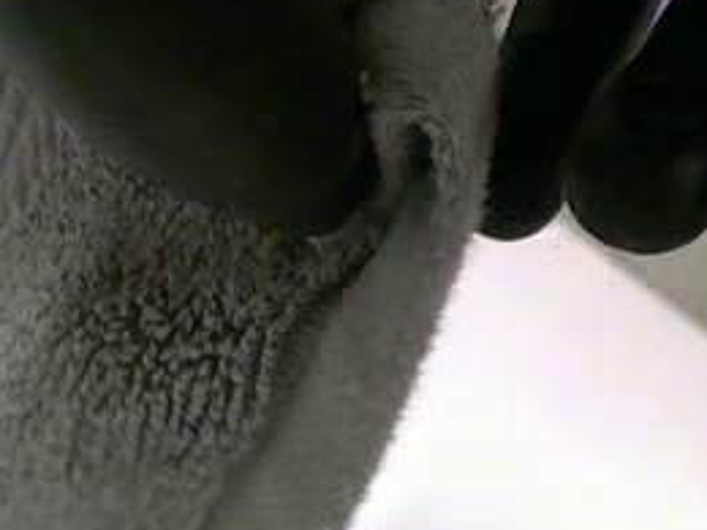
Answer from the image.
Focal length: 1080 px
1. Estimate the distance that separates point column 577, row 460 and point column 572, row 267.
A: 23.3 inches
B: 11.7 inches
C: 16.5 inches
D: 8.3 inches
D
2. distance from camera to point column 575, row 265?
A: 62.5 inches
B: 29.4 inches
B
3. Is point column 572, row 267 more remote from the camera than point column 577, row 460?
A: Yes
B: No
A
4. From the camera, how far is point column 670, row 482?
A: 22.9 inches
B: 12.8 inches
A
